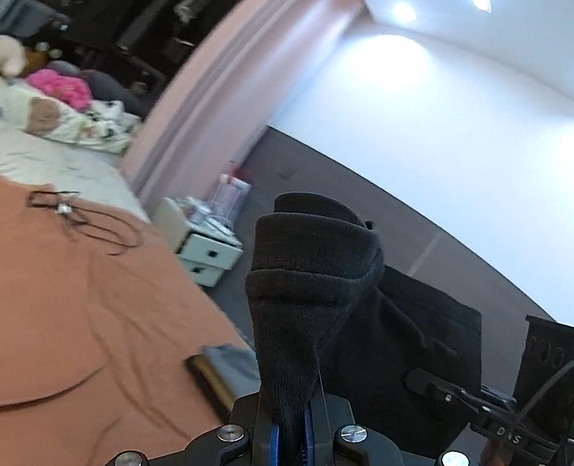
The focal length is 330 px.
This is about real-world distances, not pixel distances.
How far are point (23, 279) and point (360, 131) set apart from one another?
1.687 metres

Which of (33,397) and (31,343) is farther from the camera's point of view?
(31,343)

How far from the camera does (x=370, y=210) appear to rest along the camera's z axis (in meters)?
1.591

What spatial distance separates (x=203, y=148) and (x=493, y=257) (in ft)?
5.118

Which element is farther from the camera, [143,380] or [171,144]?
[171,144]

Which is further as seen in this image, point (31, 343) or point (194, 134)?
point (194, 134)

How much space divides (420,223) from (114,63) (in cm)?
213.0

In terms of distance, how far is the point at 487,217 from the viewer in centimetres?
131.0

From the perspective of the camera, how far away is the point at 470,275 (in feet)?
4.175

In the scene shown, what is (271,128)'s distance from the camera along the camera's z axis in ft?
6.783

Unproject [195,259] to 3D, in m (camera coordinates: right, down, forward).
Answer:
(-0.470, 0.128, 1.660)

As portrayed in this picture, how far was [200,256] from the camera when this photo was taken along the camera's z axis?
1676 millimetres

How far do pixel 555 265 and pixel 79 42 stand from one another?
254.9cm

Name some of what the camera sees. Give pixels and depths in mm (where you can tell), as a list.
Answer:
- black sweatshirt (313, 296): 94 mm
- black cable (87, 218)

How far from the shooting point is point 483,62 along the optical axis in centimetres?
150.9

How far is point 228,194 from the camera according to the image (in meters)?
1.875

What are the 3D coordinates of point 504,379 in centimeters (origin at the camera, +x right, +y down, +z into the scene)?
(91.6, 57.6, 105.7)

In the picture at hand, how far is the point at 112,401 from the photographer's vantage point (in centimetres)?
42.2
